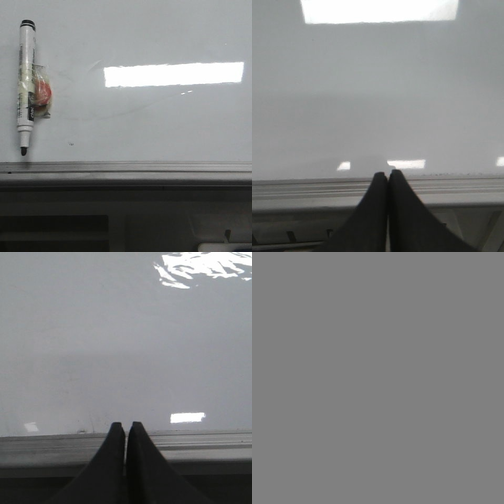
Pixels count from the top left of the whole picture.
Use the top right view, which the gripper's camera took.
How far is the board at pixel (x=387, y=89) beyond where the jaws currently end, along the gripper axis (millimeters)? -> ~86 millimeters
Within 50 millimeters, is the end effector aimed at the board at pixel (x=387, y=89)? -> yep
